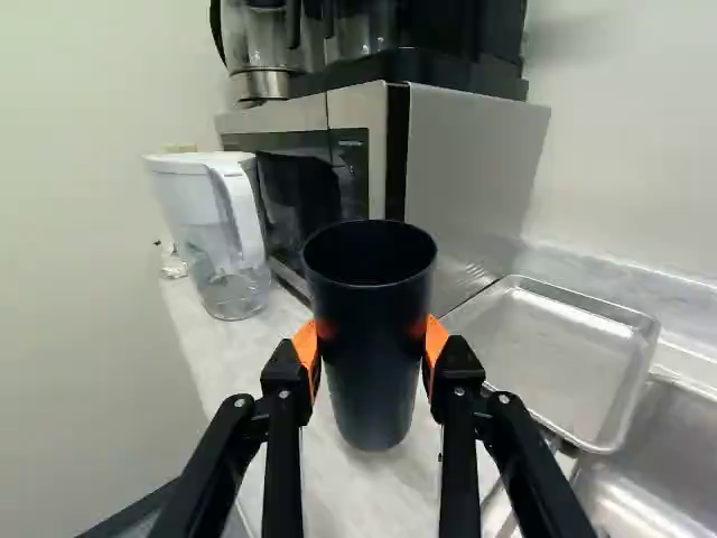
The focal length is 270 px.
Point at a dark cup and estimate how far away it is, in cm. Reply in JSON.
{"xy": [370, 268], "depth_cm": 18.4}
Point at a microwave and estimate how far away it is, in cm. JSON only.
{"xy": [439, 159], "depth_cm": 27.8}
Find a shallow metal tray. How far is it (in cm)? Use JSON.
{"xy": [571, 352], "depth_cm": 37.9}
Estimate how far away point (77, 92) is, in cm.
51.4
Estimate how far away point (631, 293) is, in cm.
44.1
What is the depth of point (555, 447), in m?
0.27
